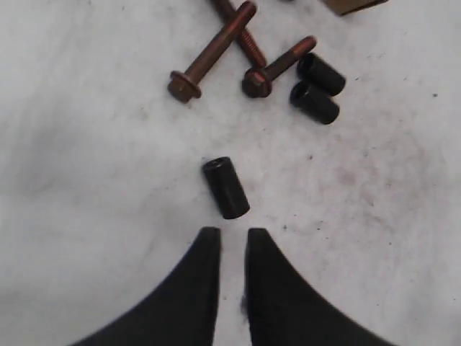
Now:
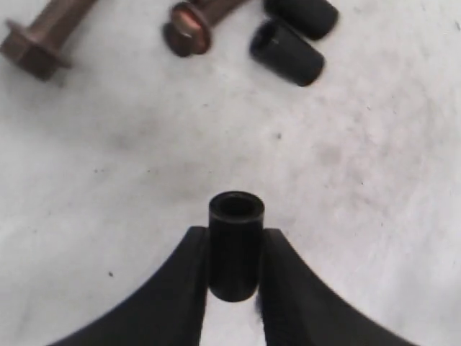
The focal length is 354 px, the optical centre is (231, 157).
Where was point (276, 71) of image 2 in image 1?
[307, 112]
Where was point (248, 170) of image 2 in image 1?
[290, 178]
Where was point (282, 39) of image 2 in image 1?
[311, 92]
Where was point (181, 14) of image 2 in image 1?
[254, 73]
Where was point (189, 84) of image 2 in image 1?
[255, 115]
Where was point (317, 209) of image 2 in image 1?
[339, 217]
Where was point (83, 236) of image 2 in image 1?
[191, 200]
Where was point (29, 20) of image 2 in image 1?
[180, 71]
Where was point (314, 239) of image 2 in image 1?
[338, 242]
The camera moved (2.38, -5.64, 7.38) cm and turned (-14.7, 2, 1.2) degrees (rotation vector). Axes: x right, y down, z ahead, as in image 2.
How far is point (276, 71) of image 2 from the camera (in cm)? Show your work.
Match in image 1: (307, 112)
Lens distortion: small
Without the rotation = (307, 112) rotated by (14.7, -2, -1.2) degrees = (297, 13)
Shift in y = 13 − 71 = -58 px
Pixels from centre = 13 − 157 = -144 px
Depth = (focal length × move down − pixels from centre × move ahead) / shift = (354 × (-5.64) − (-144) × 7.38) / (-58) = (-1996.56 − (-1062.72)) / (-58) = -933.84 / (-58) = 16.1 cm
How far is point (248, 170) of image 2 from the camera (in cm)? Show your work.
Match in image 1: (290, 178)
Lens distortion: small
Without the rotation = (290, 178) rotated by (14.7, -2, -1.2) degrees = (278, 85)
Shift in y = 85 − 170 = -85 px
Pixels from centre = 85 − 157 = -72 px
Depth = (focal length × move down − pixels from centre × move ahead) / shift = (354 × (-5.64) − (-72) × 7.38) / (-85) = (-1996.56 − (-531.36)) / (-85) = -1465.2 / (-85) = 17.2 cm
